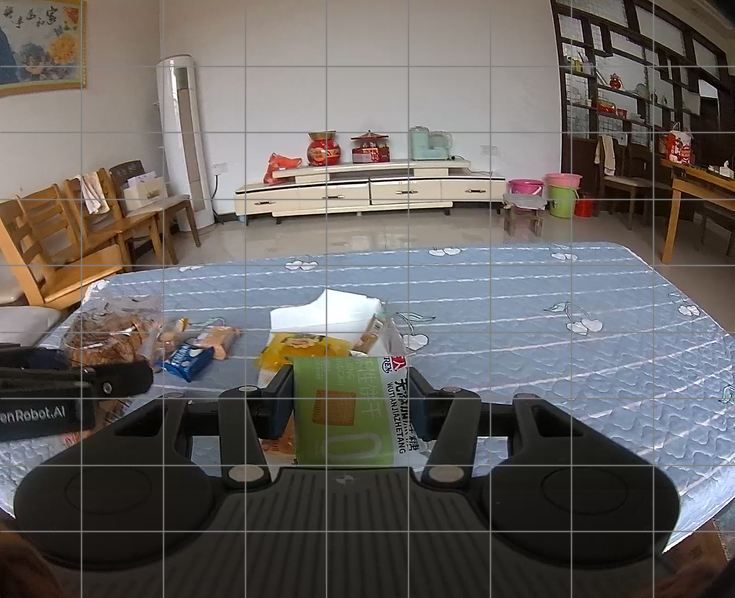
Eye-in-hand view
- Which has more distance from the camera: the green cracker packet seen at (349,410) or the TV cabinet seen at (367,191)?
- the TV cabinet
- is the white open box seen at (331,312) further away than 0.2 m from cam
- yes
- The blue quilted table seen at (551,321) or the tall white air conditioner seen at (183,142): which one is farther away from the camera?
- the tall white air conditioner
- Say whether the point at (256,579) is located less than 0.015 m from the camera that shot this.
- no
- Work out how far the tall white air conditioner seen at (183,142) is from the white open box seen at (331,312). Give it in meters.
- 2.53 m
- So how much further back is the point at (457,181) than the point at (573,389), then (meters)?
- 2.15 m
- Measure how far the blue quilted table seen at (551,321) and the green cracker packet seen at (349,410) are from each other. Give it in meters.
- 0.40 m
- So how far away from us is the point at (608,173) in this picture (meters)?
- 2.25 m
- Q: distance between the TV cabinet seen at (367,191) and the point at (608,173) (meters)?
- 2.16 m
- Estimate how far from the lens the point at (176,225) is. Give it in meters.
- 2.47 m
